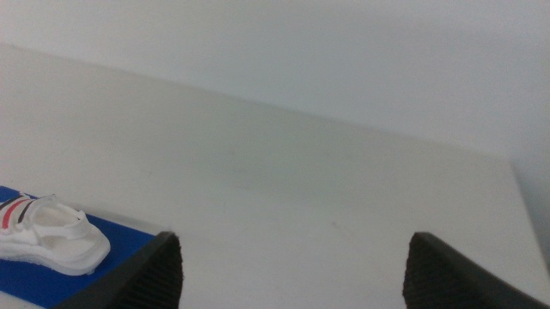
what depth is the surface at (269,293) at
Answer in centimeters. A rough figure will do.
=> The depth is 36 cm.
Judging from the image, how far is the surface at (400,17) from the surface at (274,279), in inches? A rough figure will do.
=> Close to 15 in.
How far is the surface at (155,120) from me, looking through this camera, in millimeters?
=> Close to 589 mm.
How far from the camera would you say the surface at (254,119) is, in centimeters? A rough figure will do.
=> 61 cm, roughly.
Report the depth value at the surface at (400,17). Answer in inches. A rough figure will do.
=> I'd say 21 in.
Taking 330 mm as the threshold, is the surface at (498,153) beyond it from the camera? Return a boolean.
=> true
